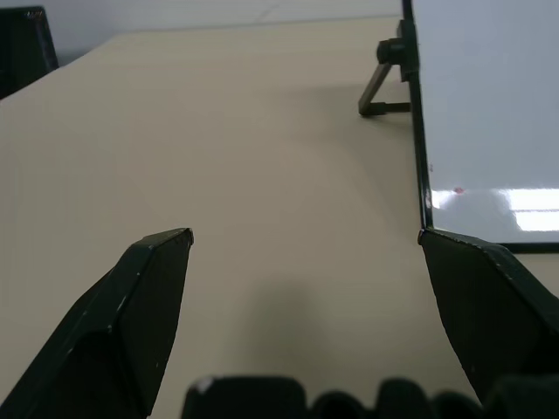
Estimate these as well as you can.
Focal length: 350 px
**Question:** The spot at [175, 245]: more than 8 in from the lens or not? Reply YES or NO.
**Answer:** NO.

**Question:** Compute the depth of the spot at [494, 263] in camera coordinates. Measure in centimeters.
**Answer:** 7.0 cm.

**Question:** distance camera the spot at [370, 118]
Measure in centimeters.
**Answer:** 28.2 cm.

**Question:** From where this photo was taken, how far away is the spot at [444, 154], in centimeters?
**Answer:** 18.5 cm.

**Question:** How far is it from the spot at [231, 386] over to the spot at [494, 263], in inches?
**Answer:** 2.2 in.

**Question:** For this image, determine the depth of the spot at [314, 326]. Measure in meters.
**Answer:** 0.129 m.

